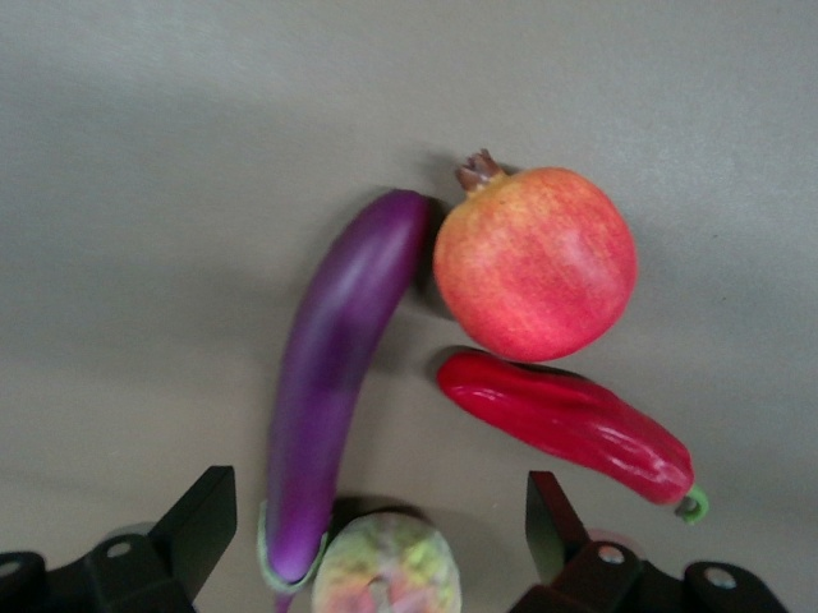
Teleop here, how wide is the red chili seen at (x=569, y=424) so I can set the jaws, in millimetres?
40mm
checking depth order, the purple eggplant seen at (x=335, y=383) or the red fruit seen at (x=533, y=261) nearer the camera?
The red fruit
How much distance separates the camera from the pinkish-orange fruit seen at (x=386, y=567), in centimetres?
23.6cm
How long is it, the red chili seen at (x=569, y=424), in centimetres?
13.1cm
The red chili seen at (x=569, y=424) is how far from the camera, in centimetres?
23.2cm
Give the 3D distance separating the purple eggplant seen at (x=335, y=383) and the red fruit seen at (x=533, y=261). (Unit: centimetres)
10.4cm
